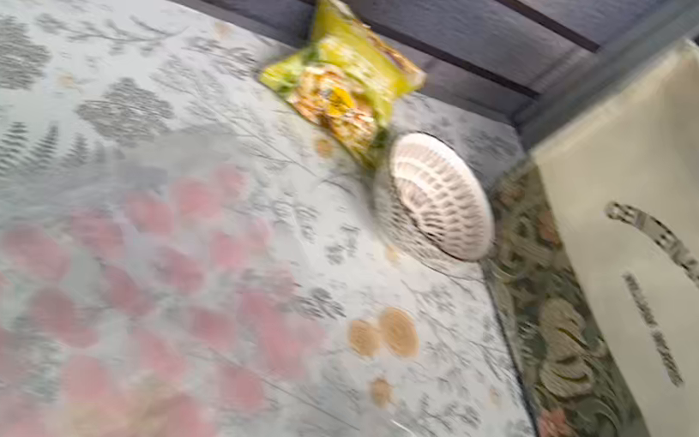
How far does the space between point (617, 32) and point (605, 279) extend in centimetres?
35.9

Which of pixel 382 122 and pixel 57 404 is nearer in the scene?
pixel 57 404

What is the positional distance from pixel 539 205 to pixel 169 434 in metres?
0.382

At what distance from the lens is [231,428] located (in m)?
0.344

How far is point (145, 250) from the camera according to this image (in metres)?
0.355

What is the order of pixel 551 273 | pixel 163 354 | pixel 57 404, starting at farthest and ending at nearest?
pixel 551 273 → pixel 163 354 → pixel 57 404

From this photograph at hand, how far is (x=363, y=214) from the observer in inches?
20.17

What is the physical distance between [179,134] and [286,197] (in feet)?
0.320

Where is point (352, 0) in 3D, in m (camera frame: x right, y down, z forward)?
(-0.003, -0.204, 0.590)

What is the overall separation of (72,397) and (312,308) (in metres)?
0.185

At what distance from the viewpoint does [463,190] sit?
21.14 inches

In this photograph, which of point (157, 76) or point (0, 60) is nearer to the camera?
point (0, 60)

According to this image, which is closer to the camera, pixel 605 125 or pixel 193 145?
pixel 193 145

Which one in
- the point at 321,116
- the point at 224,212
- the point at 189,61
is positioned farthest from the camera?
the point at 321,116

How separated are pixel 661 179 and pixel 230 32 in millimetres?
355

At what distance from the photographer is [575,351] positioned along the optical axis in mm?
529

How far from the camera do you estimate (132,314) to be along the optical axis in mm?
332

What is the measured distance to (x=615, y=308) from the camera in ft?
1.638

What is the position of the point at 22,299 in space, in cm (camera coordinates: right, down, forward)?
(-18.2, 4.2, 29.3)

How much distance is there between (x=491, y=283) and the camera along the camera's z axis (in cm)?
58.5

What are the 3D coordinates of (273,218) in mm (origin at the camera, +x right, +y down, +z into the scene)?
(-62, 0, 441)

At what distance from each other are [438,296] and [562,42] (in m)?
0.370

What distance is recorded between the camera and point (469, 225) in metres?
0.527
